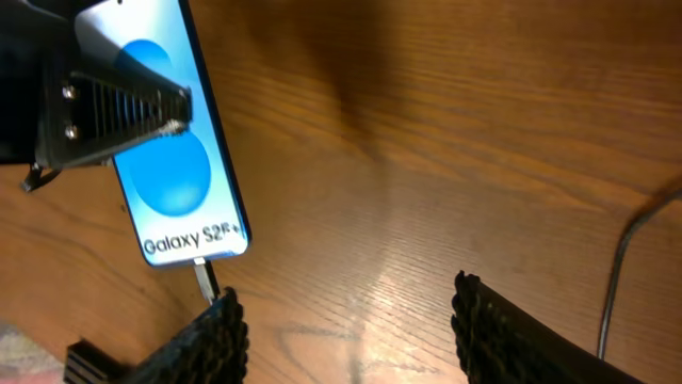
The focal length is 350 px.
In the photo, the phone at [176, 172] is found to the left of the gripper.
The estimated depth of the phone at [176, 172] from the camera is 19.3 centimeters.
